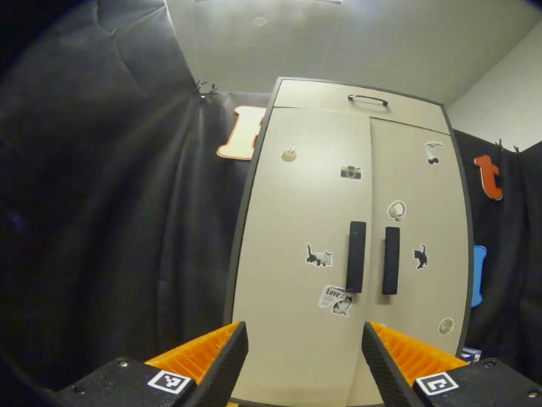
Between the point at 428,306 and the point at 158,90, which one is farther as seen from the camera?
the point at 158,90

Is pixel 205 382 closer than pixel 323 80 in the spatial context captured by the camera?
Yes

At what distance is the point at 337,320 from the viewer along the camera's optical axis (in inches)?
13.91

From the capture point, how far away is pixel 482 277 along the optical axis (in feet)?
2.096

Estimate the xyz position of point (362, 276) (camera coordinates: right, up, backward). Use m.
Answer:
(0.155, -0.143, -0.366)

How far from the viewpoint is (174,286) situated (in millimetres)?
746

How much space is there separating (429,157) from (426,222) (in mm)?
196

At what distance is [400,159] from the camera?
0.473 m

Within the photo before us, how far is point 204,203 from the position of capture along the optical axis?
871mm

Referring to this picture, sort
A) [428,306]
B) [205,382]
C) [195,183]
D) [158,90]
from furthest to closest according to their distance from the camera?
[195,183], [158,90], [428,306], [205,382]

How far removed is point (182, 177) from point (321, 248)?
680 mm

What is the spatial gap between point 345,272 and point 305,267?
0.238ft

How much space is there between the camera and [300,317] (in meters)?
0.365

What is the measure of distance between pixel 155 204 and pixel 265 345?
0.630m

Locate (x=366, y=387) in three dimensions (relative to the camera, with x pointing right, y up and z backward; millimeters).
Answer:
(168, -406, -296)

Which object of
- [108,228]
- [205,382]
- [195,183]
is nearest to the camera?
[205,382]

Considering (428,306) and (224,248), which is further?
(224,248)

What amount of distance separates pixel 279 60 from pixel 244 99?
1100 millimetres

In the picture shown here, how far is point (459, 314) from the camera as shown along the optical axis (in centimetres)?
31.7

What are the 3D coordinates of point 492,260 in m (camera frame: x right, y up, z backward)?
(0.904, -0.250, -0.624)

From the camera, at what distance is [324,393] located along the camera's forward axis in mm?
297

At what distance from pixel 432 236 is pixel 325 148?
0.313 m

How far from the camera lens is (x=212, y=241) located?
828 millimetres
